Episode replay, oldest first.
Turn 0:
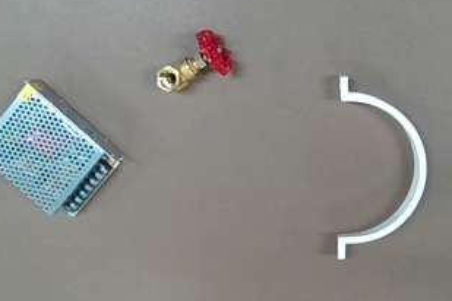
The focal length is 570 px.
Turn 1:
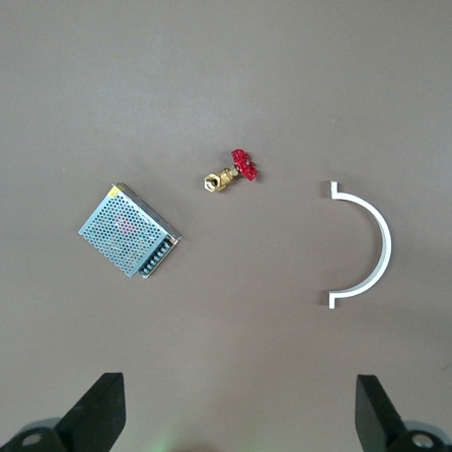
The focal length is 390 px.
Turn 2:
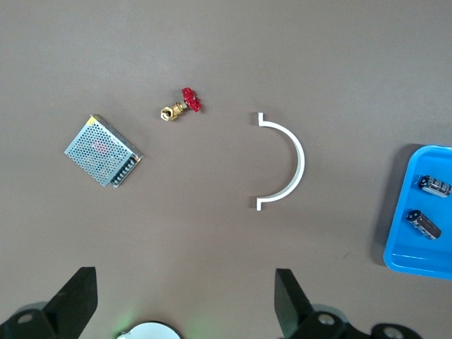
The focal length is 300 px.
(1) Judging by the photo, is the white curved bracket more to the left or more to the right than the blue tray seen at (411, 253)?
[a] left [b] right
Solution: a
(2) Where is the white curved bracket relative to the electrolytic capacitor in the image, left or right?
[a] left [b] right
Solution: a
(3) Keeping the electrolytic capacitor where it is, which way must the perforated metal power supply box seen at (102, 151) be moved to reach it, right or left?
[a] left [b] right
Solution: b
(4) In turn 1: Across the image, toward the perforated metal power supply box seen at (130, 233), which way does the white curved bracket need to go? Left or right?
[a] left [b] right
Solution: a
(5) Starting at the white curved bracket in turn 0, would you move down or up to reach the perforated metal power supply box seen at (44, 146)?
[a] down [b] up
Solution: b
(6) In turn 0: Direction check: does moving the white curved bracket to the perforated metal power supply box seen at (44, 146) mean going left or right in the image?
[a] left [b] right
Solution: a
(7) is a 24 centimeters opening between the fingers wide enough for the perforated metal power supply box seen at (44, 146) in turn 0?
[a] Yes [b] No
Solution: a
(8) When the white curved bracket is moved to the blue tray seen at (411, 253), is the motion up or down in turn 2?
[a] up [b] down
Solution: b
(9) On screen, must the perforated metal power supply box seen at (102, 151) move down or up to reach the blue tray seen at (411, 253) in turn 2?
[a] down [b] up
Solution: a
